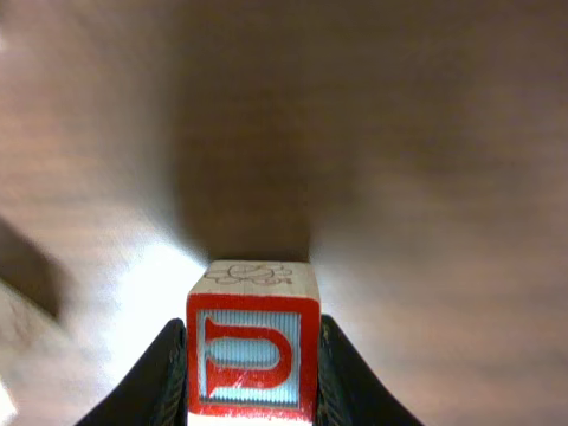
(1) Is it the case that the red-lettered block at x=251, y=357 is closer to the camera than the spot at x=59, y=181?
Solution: yes
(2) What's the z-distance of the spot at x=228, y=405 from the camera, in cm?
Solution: Somewhere near 8.3 cm.
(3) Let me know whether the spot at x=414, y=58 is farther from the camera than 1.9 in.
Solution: yes
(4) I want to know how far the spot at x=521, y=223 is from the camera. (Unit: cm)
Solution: The depth is 12.3 cm.
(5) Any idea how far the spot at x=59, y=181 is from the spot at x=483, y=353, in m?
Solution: It comes to 0.147 m.
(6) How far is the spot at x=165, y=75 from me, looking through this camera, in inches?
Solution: I'd estimate 4.1 in.
